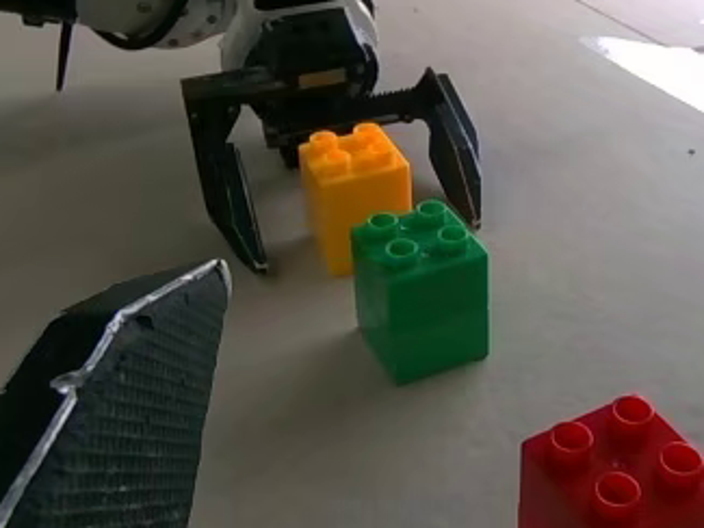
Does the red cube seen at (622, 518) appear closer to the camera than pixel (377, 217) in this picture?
yes
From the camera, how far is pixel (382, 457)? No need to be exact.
about 23 cm
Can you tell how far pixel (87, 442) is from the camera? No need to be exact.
about 7 cm
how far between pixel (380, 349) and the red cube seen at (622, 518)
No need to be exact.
about 11 cm
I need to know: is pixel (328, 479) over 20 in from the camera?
no
